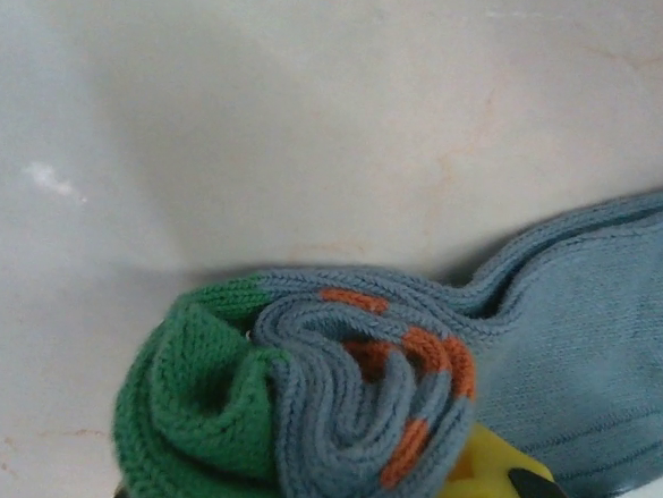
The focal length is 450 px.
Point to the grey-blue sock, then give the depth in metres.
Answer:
(305, 414), 0.059 metres

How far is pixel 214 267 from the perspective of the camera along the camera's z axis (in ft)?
0.222

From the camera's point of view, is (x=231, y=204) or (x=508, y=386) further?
(x=508, y=386)

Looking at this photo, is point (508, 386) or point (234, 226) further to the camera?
point (508, 386)

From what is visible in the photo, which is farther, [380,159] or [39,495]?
[39,495]

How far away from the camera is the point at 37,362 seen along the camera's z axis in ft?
0.234

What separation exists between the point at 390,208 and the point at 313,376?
0.027m

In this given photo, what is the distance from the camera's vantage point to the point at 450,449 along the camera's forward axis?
0.202ft

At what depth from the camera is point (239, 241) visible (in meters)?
0.066

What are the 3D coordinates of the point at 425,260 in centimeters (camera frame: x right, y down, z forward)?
(1.5, 0.2, 7.2)

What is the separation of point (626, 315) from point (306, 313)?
0.065 meters

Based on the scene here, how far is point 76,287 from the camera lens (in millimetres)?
65

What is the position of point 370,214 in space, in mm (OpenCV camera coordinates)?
(6, -5, 67)

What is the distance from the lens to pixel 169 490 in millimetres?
52

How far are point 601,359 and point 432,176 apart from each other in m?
0.058

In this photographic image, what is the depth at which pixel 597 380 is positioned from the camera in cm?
9.4

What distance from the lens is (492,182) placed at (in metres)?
0.068

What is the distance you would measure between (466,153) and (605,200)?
0.028 meters
